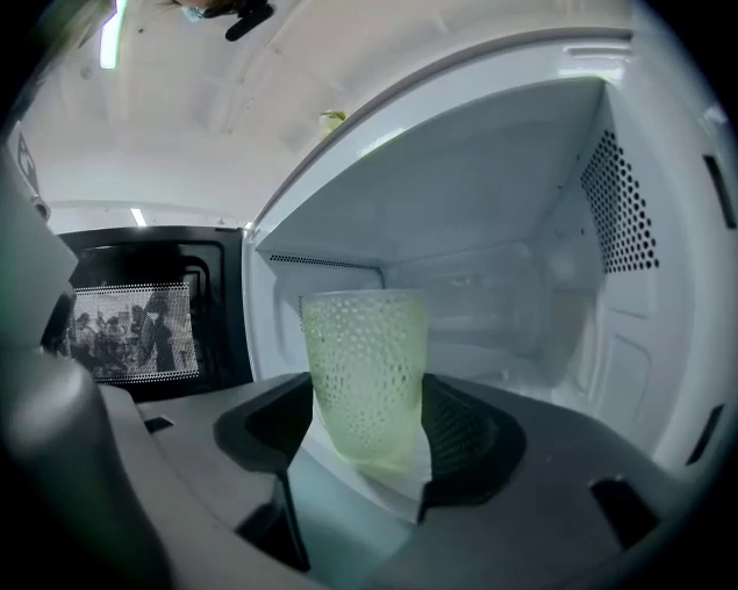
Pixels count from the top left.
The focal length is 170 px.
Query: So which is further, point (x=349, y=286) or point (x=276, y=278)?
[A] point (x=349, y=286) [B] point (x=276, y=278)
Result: [A] point (x=349, y=286)
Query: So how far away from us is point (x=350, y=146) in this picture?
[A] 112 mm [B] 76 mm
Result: [B] 76 mm
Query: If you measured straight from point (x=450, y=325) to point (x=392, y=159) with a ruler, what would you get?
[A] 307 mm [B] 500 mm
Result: [A] 307 mm
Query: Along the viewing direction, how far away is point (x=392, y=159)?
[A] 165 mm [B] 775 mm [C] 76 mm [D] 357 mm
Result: [C] 76 mm
